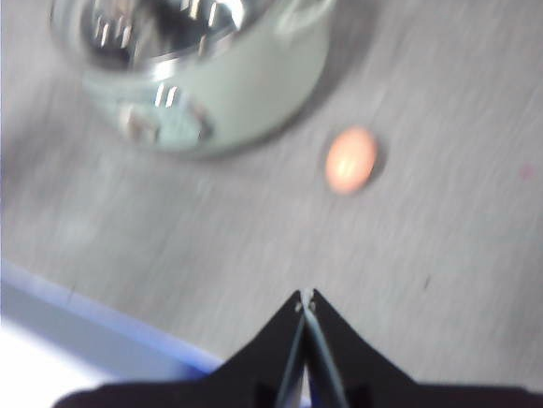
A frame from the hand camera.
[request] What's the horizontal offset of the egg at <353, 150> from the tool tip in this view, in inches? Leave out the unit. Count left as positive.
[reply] -1.7
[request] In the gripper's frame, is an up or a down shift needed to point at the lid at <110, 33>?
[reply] up
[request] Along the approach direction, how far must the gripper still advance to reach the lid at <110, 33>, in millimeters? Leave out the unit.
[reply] 367
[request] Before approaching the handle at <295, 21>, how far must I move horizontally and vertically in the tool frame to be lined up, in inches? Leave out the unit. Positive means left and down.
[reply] [+0.3, -3.8]
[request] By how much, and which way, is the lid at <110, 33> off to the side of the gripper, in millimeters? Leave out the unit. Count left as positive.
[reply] +203
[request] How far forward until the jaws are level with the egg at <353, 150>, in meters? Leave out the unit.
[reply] 0.259
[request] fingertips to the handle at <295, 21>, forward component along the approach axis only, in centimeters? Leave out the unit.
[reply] 26.3
